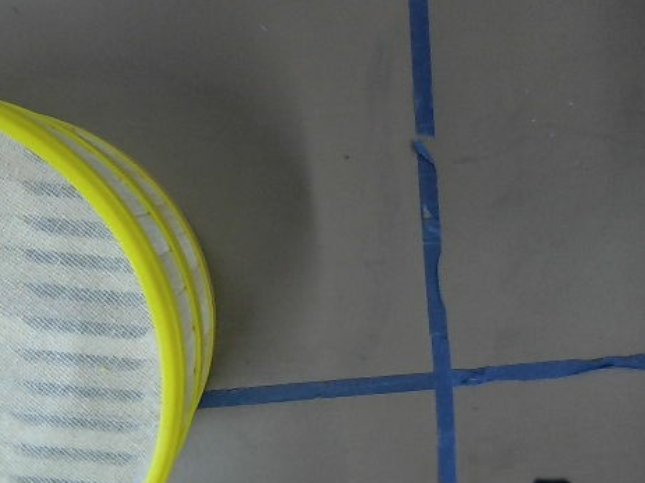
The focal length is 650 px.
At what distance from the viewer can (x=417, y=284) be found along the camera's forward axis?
35.7 cm

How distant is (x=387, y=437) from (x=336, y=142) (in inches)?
6.56

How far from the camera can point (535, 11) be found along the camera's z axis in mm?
348

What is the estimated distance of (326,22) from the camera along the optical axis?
342mm

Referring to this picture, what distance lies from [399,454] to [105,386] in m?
0.178

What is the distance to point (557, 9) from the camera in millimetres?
349

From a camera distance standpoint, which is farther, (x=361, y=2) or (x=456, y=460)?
(x=456, y=460)

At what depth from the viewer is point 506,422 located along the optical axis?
36.7 centimetres

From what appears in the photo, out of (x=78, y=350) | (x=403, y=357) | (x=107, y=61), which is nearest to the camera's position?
(x=78, y=350)

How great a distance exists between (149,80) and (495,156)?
0.615 feet

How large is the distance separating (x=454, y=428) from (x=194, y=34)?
0.843ft

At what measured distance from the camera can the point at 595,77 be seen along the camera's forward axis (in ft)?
1.159

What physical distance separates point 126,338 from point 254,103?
0.481ft

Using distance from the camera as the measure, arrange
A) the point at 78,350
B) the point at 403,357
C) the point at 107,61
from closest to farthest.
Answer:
1. the point at 78,350
2. the point at 107,61
3. the point at 403,357

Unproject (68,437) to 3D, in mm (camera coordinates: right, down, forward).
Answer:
(-107, 83, 266)

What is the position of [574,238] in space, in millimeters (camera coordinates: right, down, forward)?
(136, -1, 360)

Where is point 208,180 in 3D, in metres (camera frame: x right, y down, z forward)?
(-0.061, -0.033, 0.346)

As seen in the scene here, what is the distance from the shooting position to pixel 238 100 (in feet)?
1.126

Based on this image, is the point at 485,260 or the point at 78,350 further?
the point at 485,260

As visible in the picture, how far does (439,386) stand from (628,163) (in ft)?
0.515

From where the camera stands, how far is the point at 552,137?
0.355 metres

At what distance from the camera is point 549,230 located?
0.359m
